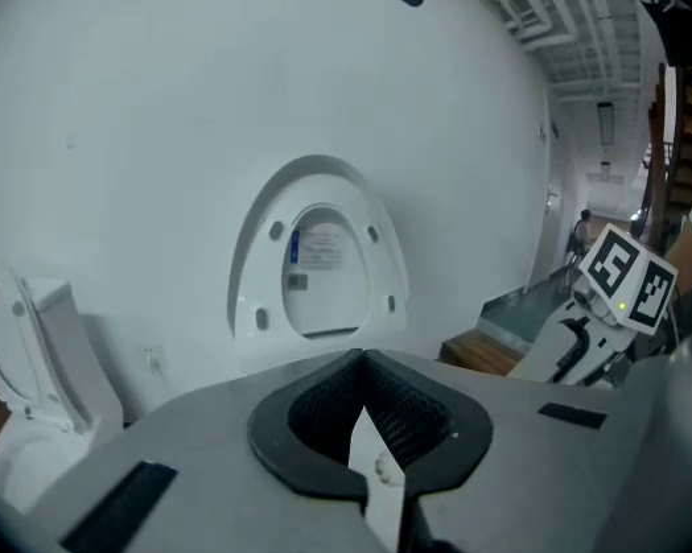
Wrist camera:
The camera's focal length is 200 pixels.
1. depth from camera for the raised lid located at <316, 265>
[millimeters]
around 495 millimeters
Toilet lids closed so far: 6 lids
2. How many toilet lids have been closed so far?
6 lids
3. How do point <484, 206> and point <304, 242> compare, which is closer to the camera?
point <304, 242>
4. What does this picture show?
A wide-angle gripper view shows a white toilet with its seat and lid up against a pale wall, with another toilet at the left, a device with black-and-white markers at the right, and a corridor beyond.
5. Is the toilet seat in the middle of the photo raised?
Yes, the seat is standing upright against its lid.
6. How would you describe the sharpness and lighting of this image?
Slightly soft and hazy, with dim, cool lighting
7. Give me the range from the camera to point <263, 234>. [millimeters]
around 390 millimeters
